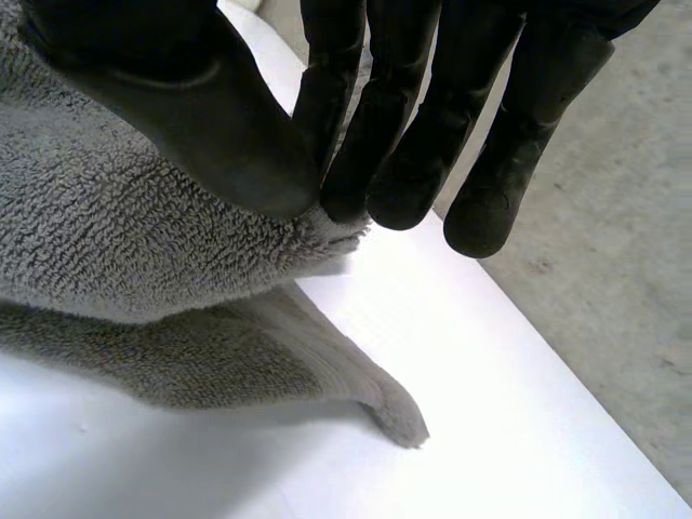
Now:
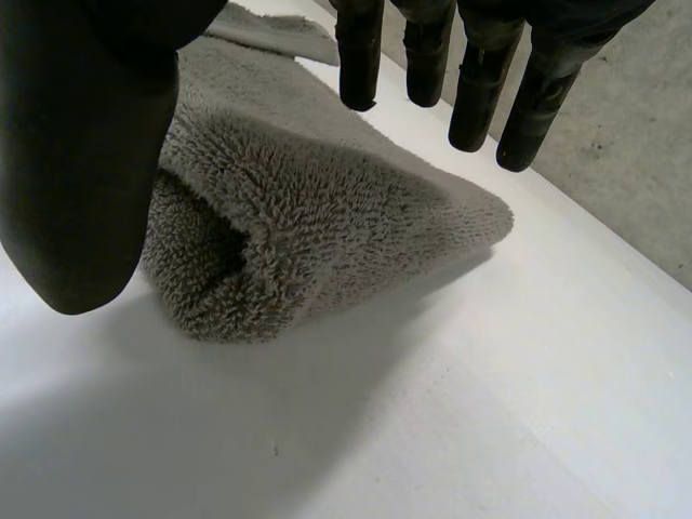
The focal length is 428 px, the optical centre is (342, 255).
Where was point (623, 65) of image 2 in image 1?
[573, 196]
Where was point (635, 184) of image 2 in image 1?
[571, 304]
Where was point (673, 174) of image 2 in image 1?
[604, 303]
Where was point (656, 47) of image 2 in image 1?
[602, 187]
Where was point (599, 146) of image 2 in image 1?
[544, 263]
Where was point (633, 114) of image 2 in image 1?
[577, 241]
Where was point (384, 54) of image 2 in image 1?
hidden
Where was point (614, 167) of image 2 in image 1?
[556, 284]
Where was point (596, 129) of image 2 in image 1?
[544, 247]
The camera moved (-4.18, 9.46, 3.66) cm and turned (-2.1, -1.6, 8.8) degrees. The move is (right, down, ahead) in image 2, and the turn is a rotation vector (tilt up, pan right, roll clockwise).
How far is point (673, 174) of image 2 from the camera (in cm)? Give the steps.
Same point in image 1: (604, 303)
Lens distortion: small
Without the rotation = (604, 303) rotated by (2.1, 1.6, -8.8) degrees = (623, 246)
Shift in y = 246 - 174 = 72 px
Pixels from centre = 246 - 255 = -9 px
Depth = (focal length * move down - pixels from centre * move ahead) / shift = (428 * 9.46 - (-9) * 3.66) / 72 = (4048.88 - (-32.94)) / 72 = 4081.82 / 72 = 56.7 cm
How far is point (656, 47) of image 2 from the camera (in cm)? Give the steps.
Same point in image 1: (602, 187)
Lens distortion: small
Without the rotation = (602, 187) rotated by (2.1, 1.6, -8.8) degrees = (606, 129)
Shift in y = 129 - 47 = 82 px
Pixels from centre = 129 - 255 = -126 px
Depth = (focal length * move down - pixels from centre * move ahead) / shift = (428 * 9.46 - (-126) * 3.66) / 82 = (4048.88 - (-461.16)) / 82 = 4510.04 / 82 = 55.0 cm
